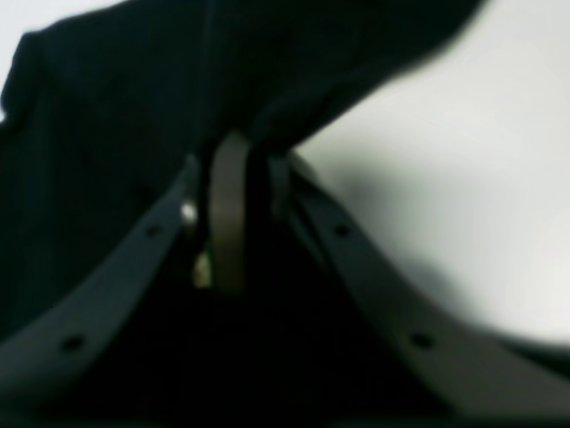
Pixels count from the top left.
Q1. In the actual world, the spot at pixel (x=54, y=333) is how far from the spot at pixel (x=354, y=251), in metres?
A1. Around 0.051 metres

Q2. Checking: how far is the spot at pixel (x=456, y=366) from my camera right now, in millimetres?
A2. Around 56 millimetres

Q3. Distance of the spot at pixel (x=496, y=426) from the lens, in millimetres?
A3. Around 39 millimetres

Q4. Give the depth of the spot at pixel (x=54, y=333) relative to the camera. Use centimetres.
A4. Around 5.7 centimetres

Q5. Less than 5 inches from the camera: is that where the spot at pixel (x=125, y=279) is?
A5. Yes

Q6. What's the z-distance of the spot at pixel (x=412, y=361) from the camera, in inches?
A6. Around 2.2 inches

